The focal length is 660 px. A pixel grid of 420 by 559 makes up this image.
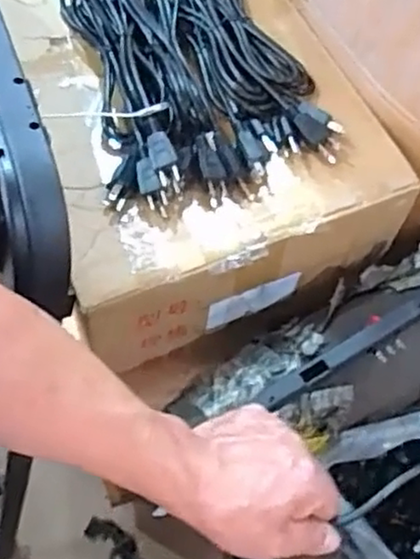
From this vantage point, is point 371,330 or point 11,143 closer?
point 11,143

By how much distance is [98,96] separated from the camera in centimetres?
67.1

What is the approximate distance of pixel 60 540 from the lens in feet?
4.244

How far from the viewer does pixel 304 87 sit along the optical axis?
0.667 meters

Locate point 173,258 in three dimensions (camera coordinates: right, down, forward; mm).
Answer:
(-32, -20, 581)

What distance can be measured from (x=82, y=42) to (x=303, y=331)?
386mm

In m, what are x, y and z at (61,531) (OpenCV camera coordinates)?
(-0.268, 0.440, 1.284)

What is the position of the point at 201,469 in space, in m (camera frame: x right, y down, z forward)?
(-0.006, 0.125, 0.480)

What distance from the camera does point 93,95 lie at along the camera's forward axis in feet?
2.178

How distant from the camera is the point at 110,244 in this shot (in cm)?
58.7

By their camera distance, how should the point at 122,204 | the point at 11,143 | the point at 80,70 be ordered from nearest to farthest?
the point at 11,143
the point at 122,204
the point at 80,70

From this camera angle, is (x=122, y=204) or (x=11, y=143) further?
(x=122, y=204)

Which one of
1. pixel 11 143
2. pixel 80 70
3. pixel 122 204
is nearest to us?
pixel 11 143

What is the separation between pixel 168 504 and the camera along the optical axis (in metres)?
0.473

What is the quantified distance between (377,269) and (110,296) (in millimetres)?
261

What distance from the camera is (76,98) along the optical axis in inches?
25.96

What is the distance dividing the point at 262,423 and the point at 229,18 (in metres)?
0.422

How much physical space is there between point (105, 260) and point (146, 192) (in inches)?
2.79

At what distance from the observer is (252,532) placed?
0.489 m

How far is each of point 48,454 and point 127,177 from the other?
0.259 metres

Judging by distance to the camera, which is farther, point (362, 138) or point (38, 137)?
point (362, 138)

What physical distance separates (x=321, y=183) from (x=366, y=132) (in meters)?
0.078

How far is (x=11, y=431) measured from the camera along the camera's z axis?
1.395ft
